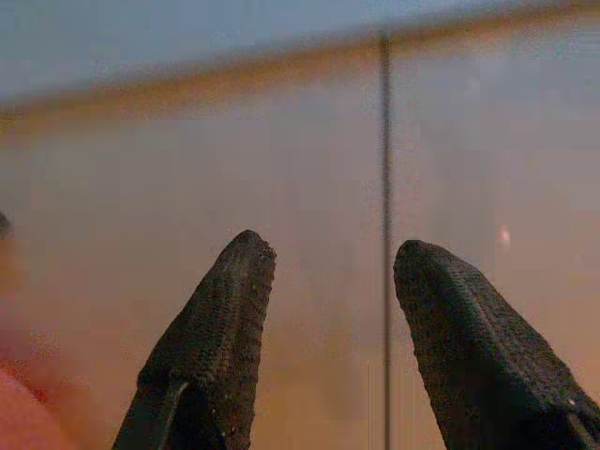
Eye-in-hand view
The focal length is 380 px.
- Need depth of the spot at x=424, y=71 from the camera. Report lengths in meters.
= 0.159
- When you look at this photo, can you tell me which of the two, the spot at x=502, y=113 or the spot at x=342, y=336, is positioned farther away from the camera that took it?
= spot at x=342, y=336
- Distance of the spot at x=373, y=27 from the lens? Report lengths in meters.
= 0.139
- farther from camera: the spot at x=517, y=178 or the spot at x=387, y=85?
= spot at x=517, y=178
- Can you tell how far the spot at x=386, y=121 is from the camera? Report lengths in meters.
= 0.174
